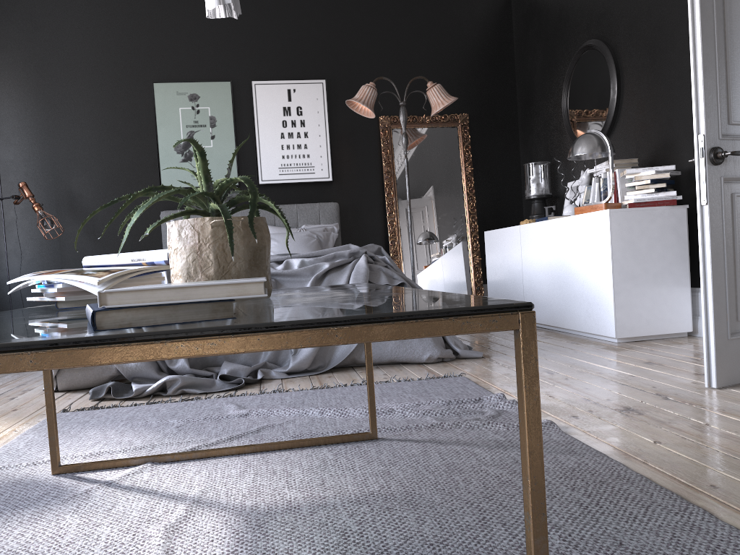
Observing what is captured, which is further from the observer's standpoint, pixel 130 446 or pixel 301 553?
pixel 130 446

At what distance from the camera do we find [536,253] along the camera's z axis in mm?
5293

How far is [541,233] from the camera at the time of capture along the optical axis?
517 centimetres

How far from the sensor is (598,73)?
5317 millimetres

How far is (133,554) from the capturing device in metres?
1.46

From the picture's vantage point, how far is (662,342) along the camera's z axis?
4.14 metres

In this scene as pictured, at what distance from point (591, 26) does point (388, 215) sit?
258 centimetres

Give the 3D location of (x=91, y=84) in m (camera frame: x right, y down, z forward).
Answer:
(-2.77, -2.05, 6.36)

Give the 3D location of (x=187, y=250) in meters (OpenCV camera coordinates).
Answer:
(-0.41, -0.09, 1.43)

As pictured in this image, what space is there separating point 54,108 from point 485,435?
19.2ft

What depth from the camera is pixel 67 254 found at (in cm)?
638

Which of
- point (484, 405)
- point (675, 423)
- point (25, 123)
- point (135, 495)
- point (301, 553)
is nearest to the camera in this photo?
point (301, 553)

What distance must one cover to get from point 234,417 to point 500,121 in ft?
17.5

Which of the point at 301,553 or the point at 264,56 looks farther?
the point at 264,56

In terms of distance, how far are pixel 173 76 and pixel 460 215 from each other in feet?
10.8

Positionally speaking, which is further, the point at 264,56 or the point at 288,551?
the point at 264,56

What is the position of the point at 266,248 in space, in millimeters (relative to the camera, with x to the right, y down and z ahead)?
(-243, -98, 1499)

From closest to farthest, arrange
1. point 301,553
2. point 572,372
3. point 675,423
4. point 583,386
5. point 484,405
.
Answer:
point 301,553 < point 675,423 < point 484,405 < point 583,386 < point 572,372

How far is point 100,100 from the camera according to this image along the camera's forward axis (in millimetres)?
6383

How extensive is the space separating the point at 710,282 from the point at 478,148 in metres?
4.57

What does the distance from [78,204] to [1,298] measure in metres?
1.18

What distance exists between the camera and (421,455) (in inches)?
81.0

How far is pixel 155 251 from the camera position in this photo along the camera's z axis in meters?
1.72
